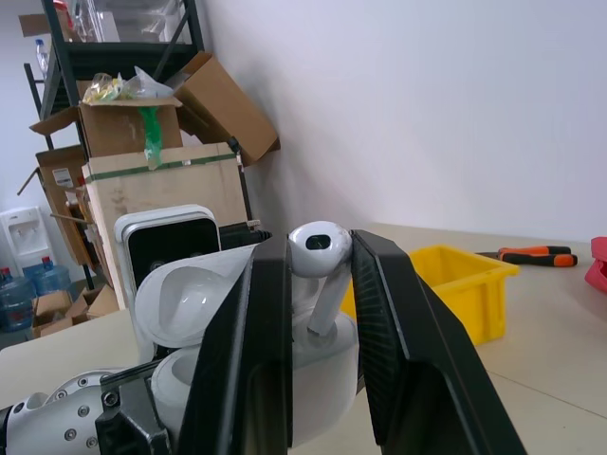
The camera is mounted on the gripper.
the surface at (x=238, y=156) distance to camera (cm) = 120.2
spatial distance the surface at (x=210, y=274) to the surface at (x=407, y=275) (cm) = 7.4
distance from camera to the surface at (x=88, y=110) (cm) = 94.1
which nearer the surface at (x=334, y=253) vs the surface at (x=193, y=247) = surface at (x=334, y=253)
